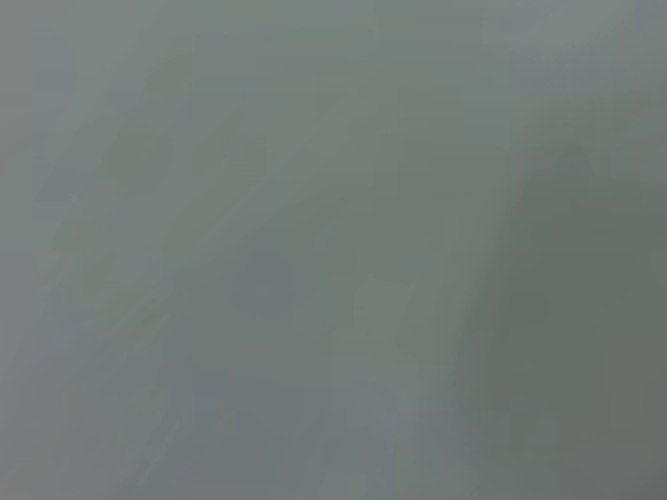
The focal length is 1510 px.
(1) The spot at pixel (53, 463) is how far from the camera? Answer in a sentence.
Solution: The distance from the camera to the spot at pixel (53, 463) is 42.1 centimetres.
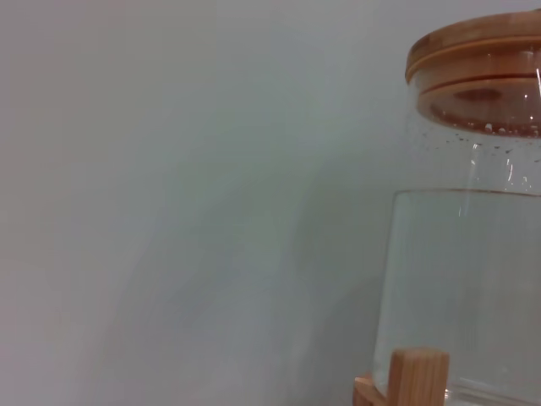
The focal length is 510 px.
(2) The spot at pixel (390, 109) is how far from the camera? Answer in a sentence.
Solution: The distance from the camera to the spot at pixel (390, 109) is 45.3 centimetres.
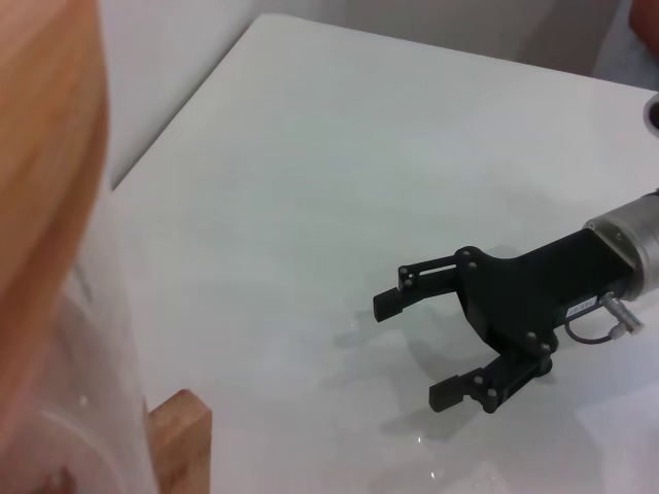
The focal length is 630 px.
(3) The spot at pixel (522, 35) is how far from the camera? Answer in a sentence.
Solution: The distance from the camera to the spot at pixel (522, 35) is 117.7 centimetres.
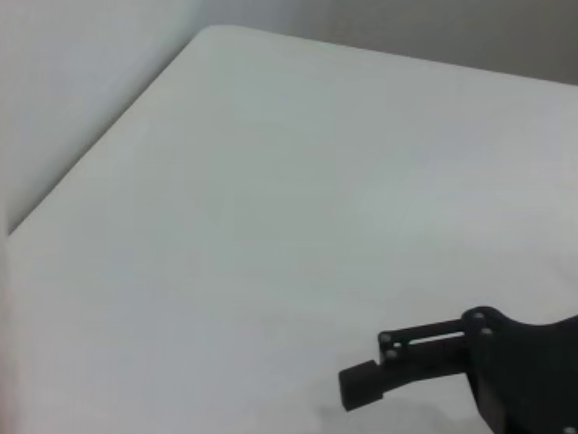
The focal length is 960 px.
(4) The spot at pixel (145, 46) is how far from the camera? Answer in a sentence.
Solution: The distance from the camera to the spot at pixel (145, 46) is 71.9 centimetres.
